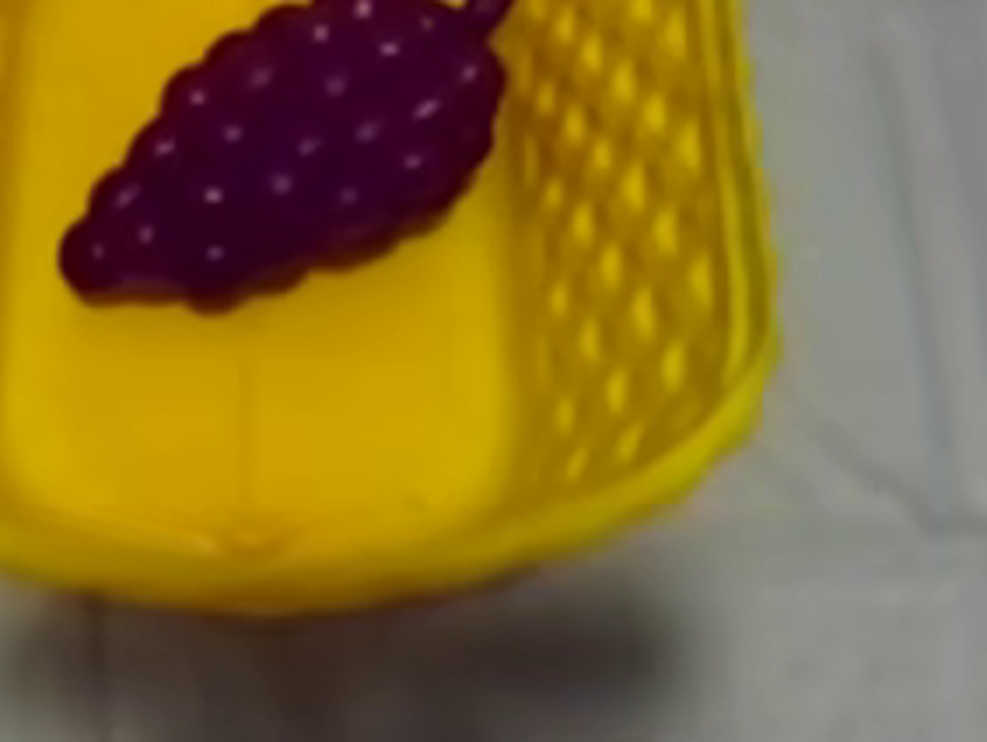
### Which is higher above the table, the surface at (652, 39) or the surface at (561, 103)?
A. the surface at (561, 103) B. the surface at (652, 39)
B

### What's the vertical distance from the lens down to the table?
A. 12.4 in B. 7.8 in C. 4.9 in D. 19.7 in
A

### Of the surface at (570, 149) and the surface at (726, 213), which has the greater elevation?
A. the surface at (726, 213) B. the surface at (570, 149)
A

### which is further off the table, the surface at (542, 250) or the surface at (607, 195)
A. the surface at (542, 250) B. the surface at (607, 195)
B

